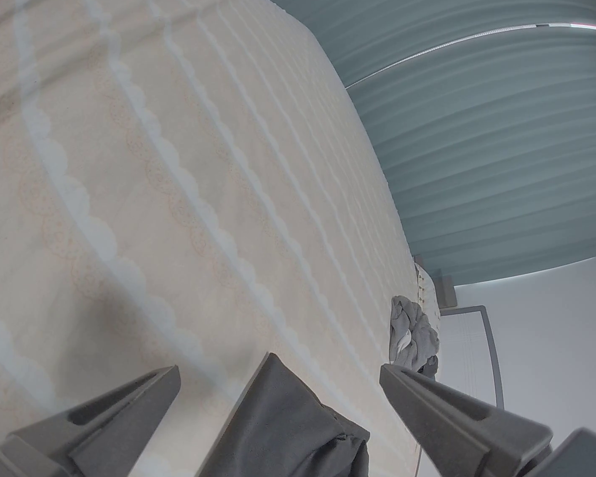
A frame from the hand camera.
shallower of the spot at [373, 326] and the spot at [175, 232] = spot at [175, 232]
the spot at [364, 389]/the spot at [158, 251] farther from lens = spot at [364, 389]
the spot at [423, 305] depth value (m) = 1.081
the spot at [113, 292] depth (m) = 0.094
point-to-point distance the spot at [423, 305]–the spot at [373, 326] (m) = 0.866
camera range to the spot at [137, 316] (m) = 0.101
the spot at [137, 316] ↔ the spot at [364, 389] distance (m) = 0.382
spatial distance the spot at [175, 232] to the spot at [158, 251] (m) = 0.019
